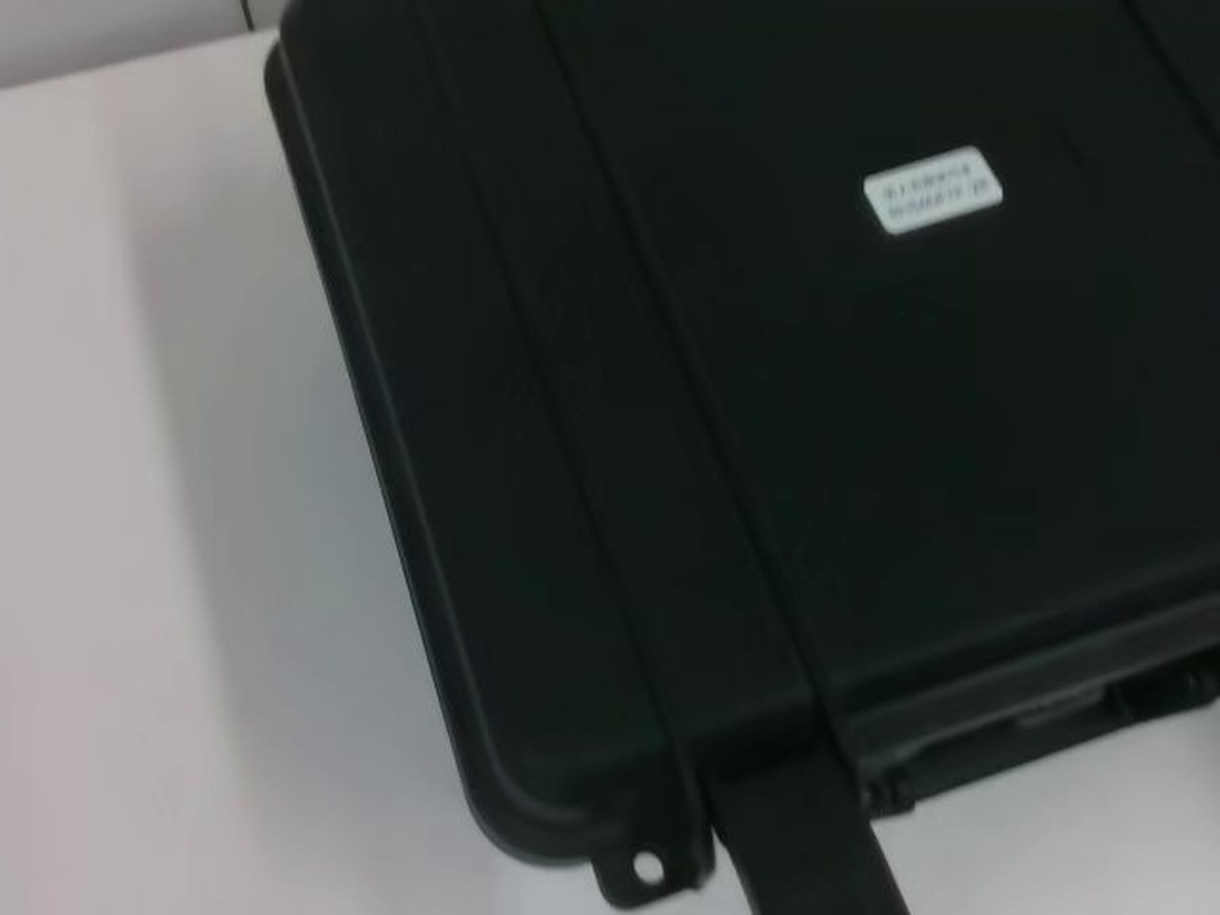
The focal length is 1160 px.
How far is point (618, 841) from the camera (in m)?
0.21
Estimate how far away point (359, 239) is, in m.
0.25
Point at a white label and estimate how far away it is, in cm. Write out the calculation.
Pixel: (938, 189)
Opposite edges: (874, 209), (992, 172)
Span in pixels = sqrt((992 - 874)^2 + (209 - 172)^2) = 124 px
Real span: about 2.8 cm
Depth = focal length * real span / span in pixels = 1160 * 2.8 / 124 = 26.2 cm
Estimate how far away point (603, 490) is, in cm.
22.6
